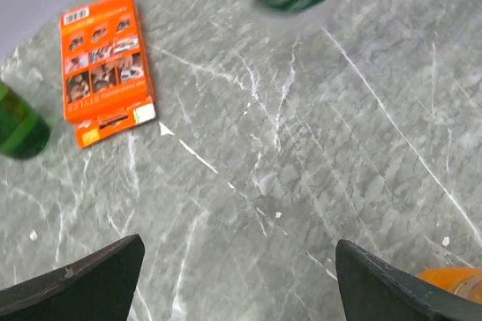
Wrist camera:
In image coordinates, the gripper lies on the following side of the orange snack box at (108, 90): right.
The photo shows the stubby grey-green bottle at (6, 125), relative to the orange snack box at (108, 90), on the left.
